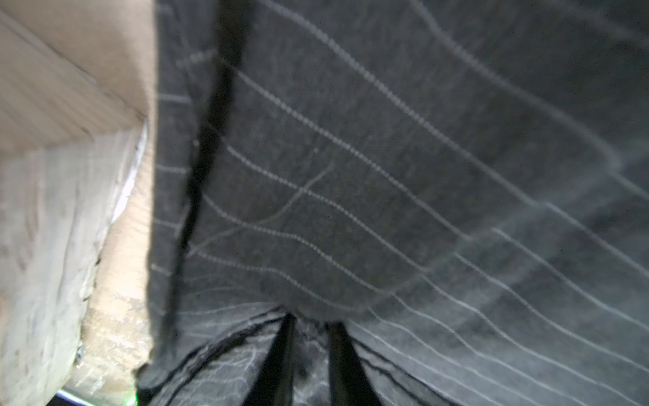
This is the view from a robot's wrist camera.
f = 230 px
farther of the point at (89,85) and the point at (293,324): point at (293,324)
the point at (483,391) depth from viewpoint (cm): 10.1
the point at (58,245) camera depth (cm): 6.4
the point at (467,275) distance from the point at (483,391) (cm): 6.5
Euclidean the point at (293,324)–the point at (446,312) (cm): 5.9
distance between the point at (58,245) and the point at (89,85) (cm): 4.3
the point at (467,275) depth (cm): 7.8
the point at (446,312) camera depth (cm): 8.7
